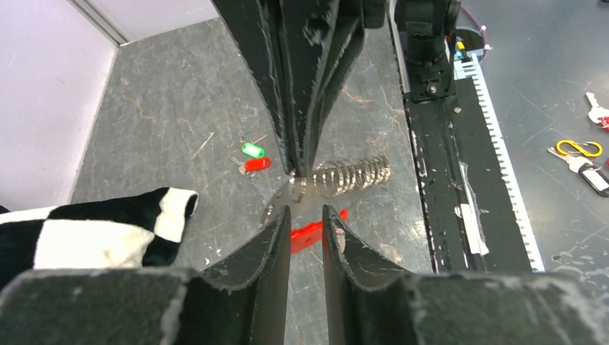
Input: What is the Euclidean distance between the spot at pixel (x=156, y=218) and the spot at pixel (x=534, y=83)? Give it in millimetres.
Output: 649
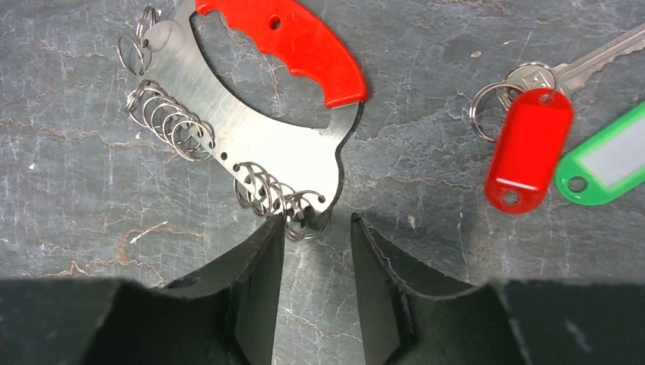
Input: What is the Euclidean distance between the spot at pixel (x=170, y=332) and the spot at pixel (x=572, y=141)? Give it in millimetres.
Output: 145
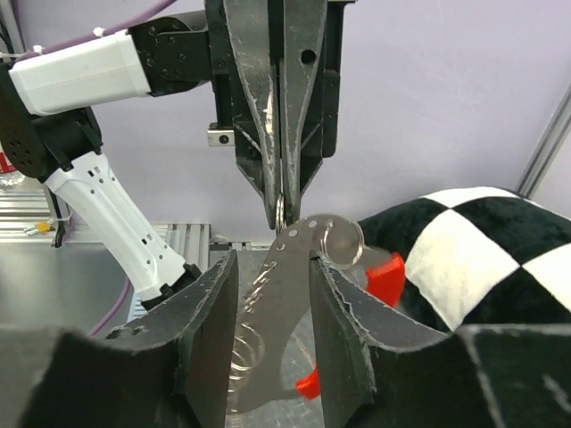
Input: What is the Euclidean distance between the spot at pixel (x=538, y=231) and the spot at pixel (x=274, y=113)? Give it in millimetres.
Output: 571
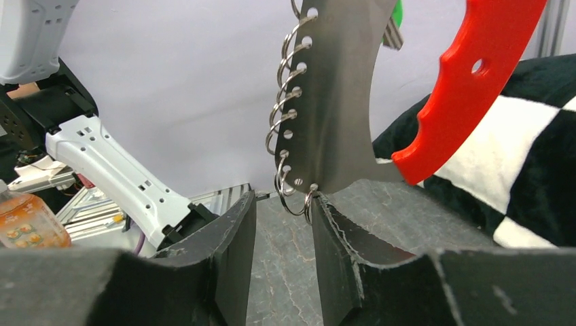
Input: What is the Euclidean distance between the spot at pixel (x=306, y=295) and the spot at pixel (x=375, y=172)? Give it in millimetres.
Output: 327
